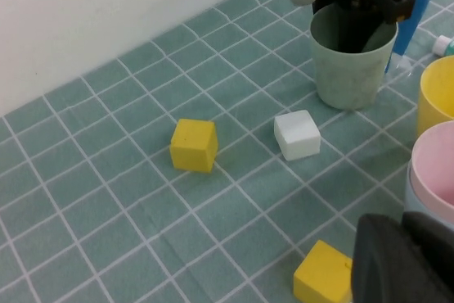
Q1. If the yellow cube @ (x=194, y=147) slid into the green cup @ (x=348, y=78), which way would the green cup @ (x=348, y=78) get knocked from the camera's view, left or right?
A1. right

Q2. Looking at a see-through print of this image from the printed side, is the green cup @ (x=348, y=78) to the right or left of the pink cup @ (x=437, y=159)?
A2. left

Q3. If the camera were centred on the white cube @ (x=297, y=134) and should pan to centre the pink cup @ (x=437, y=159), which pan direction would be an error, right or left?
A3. left

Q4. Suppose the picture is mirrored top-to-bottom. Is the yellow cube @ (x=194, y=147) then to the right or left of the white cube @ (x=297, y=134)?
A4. left

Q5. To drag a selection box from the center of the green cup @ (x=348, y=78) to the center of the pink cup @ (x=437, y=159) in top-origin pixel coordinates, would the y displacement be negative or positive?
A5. positive

